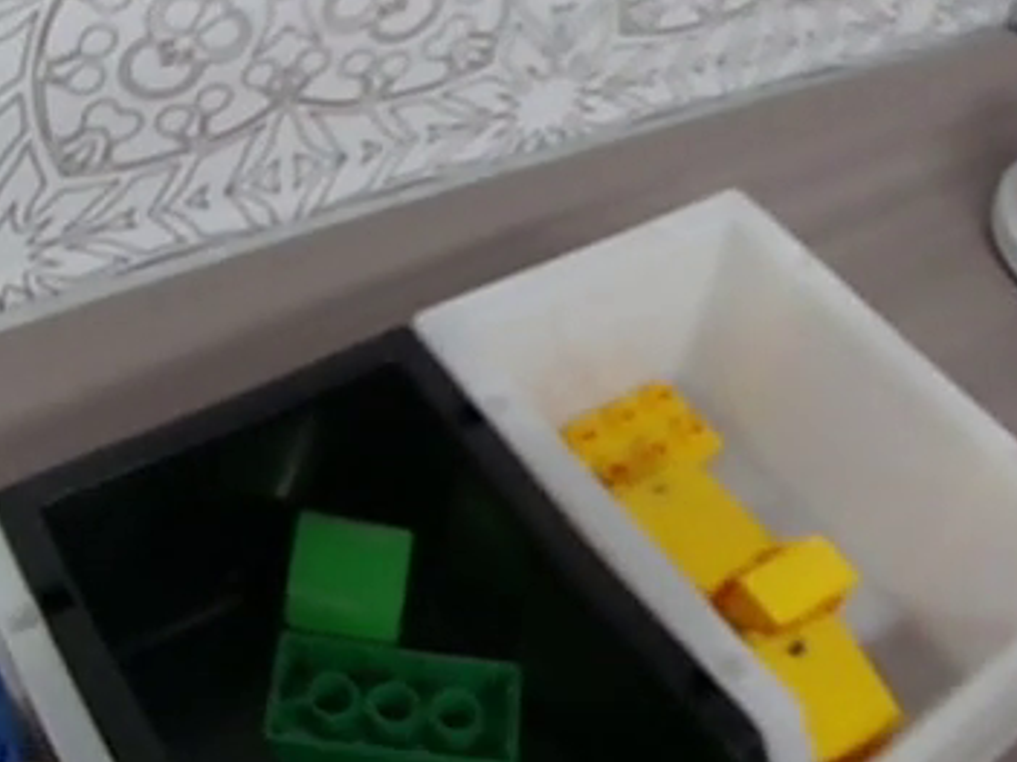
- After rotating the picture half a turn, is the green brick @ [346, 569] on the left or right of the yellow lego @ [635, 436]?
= right
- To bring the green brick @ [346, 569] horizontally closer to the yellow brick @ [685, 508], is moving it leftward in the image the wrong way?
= yes
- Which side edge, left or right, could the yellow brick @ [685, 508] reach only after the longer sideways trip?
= left
